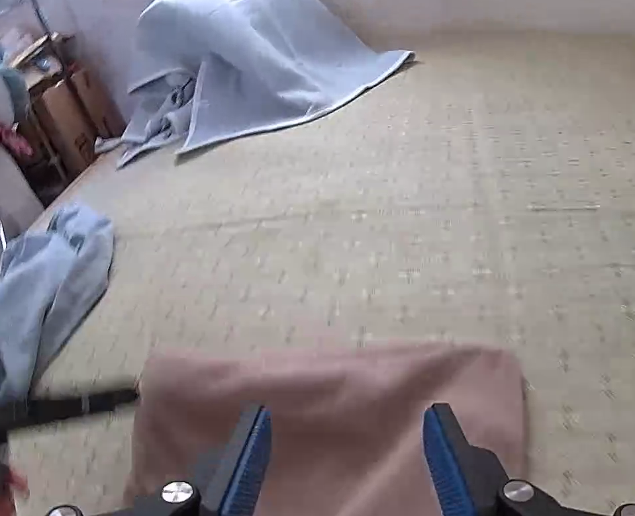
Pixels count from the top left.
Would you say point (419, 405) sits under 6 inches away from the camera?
No

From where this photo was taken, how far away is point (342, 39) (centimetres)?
97 centimetres

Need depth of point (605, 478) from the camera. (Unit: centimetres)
18 centimetres

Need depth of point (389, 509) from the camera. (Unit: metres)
0.21 metres

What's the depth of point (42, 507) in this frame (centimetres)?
28 centimetres

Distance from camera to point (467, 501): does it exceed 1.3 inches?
Yes

